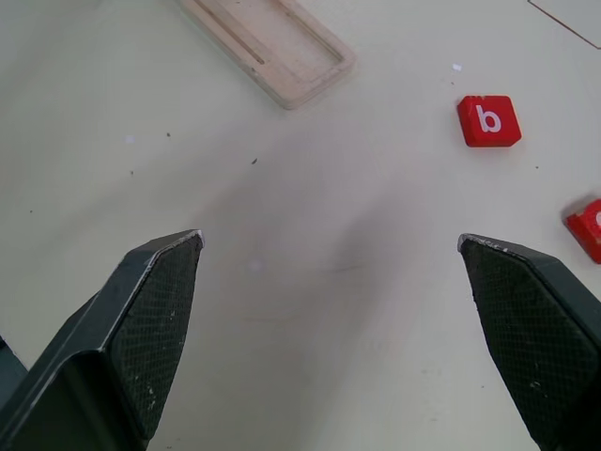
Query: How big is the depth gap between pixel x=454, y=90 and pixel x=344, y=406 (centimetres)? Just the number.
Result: 7.1
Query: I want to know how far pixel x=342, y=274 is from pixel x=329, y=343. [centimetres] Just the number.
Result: 3.2
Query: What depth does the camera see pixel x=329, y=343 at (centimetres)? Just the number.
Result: 16.7
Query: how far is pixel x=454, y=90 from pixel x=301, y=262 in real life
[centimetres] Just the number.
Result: 14.8
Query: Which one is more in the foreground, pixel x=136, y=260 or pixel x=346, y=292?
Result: pixel x=136, y=260
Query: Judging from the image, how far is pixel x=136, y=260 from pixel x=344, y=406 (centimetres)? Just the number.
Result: 12.3
